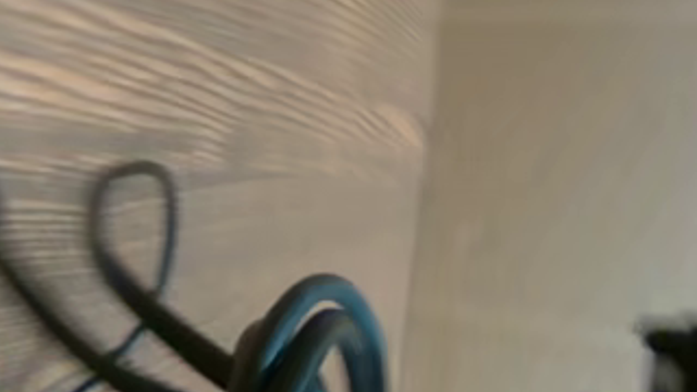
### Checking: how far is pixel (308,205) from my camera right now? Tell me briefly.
Depth: 57.1cm.

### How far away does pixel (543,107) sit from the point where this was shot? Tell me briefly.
Somewhere near 89.0cm.

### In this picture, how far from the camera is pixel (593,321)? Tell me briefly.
Estimated at 87.6cm.

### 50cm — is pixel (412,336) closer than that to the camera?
No.

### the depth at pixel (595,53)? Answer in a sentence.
Pixel (595,53) sits about 87.2cm away.

